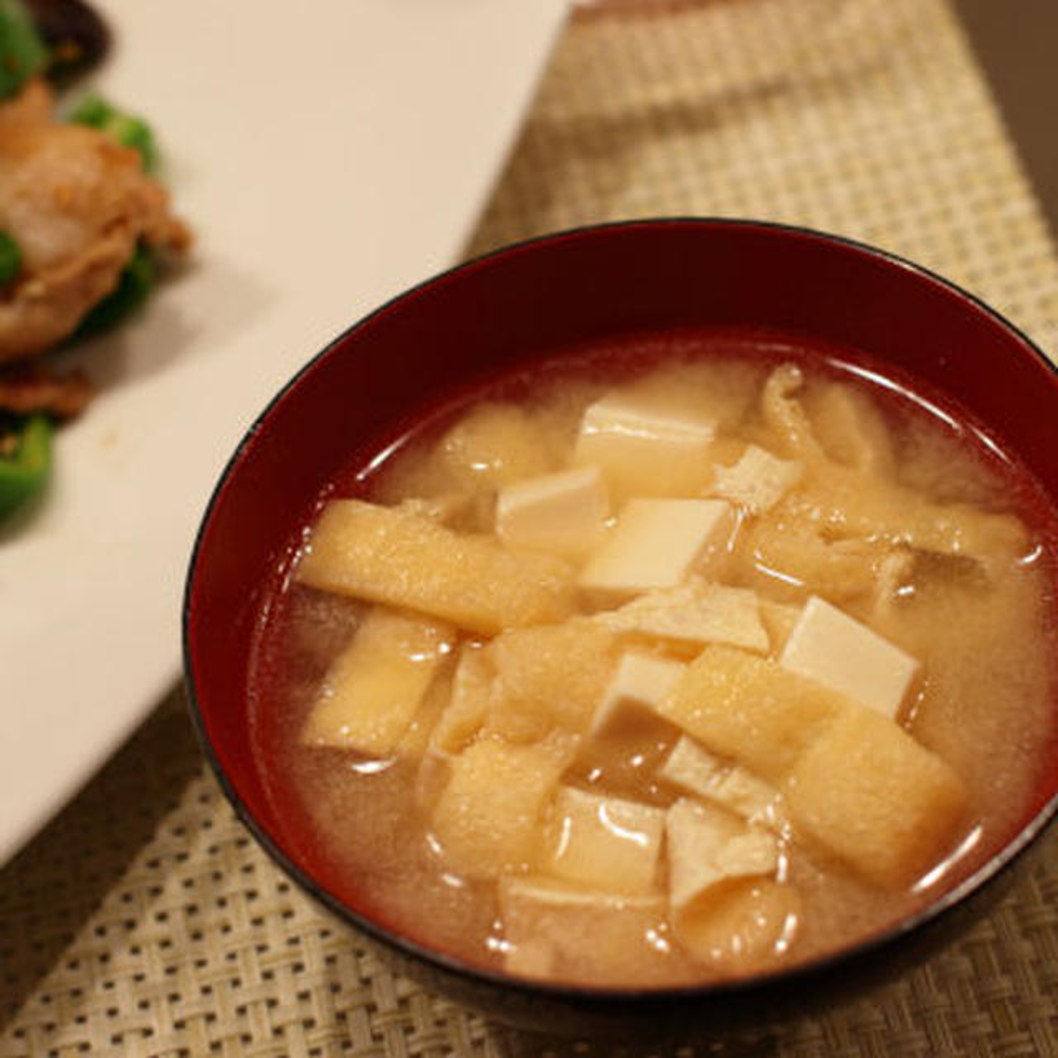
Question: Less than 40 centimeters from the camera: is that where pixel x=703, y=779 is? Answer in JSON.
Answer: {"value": true}

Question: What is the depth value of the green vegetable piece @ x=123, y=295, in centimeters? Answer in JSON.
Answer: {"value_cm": 37.8}

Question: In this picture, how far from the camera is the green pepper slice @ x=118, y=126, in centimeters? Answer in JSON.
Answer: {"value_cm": 39.7}

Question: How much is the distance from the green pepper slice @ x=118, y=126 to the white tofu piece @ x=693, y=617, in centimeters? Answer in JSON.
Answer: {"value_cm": 19.1}

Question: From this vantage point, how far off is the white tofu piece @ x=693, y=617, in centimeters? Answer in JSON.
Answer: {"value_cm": 25.4}

